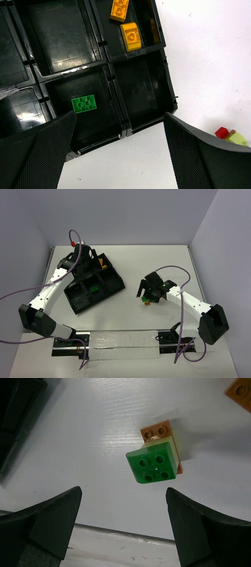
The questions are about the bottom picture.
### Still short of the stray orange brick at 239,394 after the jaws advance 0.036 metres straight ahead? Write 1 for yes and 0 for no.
1

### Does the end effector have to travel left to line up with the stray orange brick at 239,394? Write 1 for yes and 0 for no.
0

